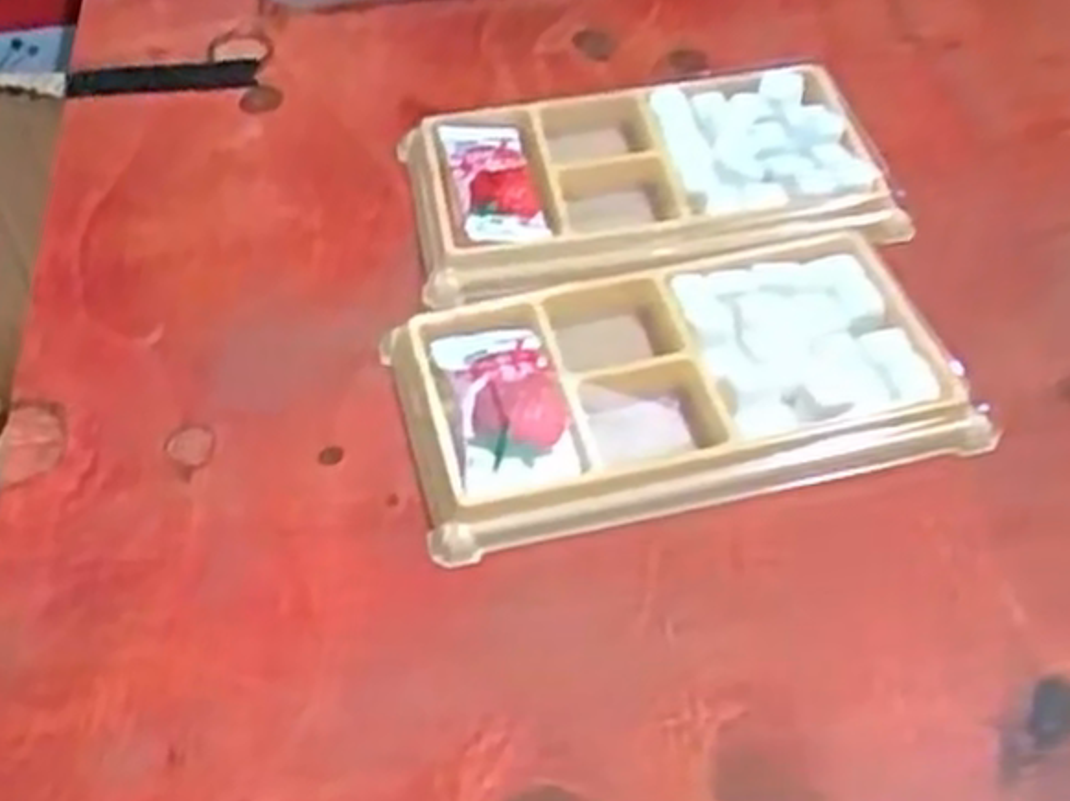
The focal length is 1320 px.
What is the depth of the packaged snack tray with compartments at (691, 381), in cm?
33.9
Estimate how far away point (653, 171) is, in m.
0.383
